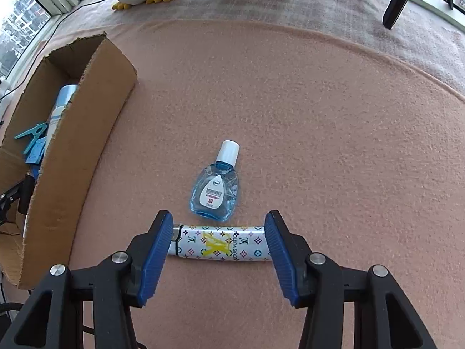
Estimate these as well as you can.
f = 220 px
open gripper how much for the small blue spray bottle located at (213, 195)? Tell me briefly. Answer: Approximately 2.6 cm.
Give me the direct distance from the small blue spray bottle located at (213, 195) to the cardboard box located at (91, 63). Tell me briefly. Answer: They're about 14.8 cm apart.
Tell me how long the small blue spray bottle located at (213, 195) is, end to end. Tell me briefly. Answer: Somewhere around 5.5 cm.
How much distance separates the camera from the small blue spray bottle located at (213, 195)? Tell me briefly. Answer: It's roughly 13.9 cm from the lens.
